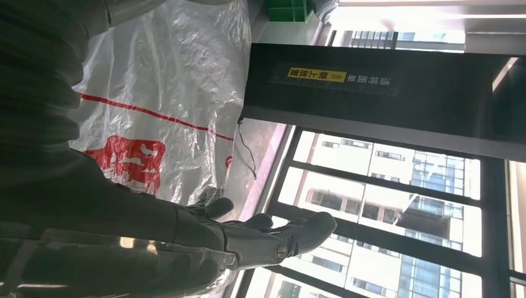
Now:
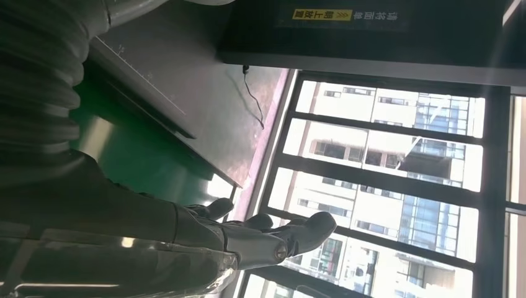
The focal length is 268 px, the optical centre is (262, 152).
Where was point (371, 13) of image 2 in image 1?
[364, 77]
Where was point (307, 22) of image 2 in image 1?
[302, 80]
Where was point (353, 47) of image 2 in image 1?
[346, 108]
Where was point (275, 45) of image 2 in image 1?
[270, 100]
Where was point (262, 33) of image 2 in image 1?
[257, 88]
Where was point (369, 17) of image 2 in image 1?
[362, 81]
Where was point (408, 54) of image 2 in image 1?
[401, 119]
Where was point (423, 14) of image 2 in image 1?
[415, 82]
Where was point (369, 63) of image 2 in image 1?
[362, 124]
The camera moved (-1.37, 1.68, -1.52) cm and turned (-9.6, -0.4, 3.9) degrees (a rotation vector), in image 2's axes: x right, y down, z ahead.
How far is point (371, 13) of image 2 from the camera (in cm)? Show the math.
Match in image 1: (364, 77)
Lens distortion: small
Without the rotation = (364, 77) rotated by (9.6, 0.4, -3.9) degrees = (366, 18)
Parallax in x = 366 - 371 = -5 px, too small to triangulate
Estimated depth ≈ 40.2 cm
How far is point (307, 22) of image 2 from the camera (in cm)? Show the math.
Match in image 1: (302, 80)
Lens distortion: small
Without the rotation = (302, 80) rotated by (9.6, 0.4, -3.9) degrees = (300, 26)
Parallax in x = 300 - 307 = -7 px, too small to triangulate
Estimated depth ≈ 42.6 cm
